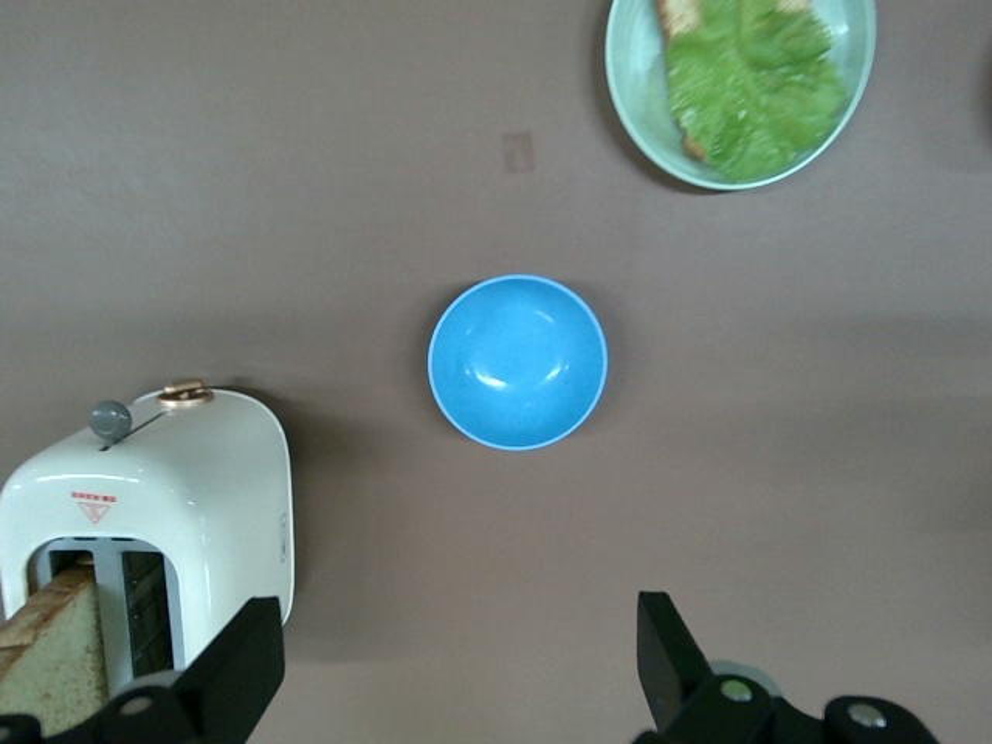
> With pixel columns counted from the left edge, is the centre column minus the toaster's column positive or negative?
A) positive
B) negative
A)
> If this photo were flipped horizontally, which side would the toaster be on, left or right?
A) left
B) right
B)
